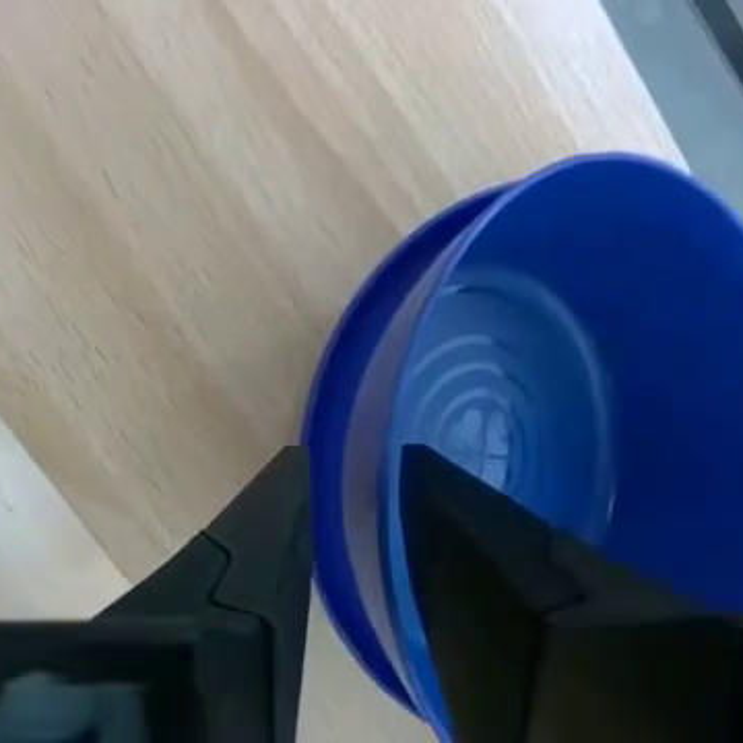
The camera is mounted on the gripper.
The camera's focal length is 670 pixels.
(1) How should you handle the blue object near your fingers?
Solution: Grip its rim gently and keep it level.
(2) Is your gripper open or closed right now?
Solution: It is partly open, with a gap between its two black fingers.
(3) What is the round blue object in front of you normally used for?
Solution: It looks like a bowl, which is normally used for holding food or other small items.
(4) Is my end effector aligned on the cobalt blue mini bowl near <580, 393> inside 3 centimetres? Write 1 for yes and 0 for no.
Solution: 0
